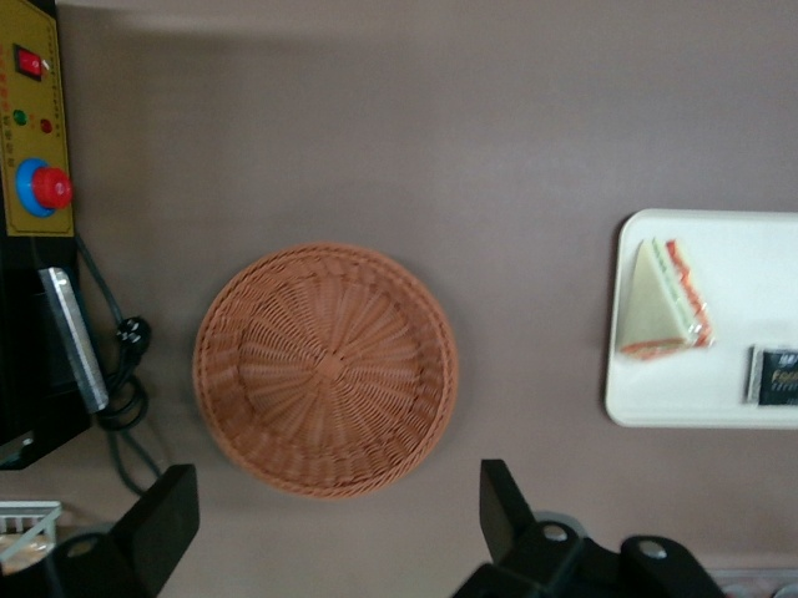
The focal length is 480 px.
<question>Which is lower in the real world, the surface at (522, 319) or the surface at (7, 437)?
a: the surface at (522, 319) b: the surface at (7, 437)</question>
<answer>a: the surface at (522, 319)</answer>
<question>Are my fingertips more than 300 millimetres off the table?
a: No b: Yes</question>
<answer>b: Yes</answer>
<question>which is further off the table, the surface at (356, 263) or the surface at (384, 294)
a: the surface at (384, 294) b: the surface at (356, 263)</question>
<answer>b: the surface at (356, 263)</answer>
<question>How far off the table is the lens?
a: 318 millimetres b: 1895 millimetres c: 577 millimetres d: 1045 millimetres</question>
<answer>c: 577 millimetres</answer>
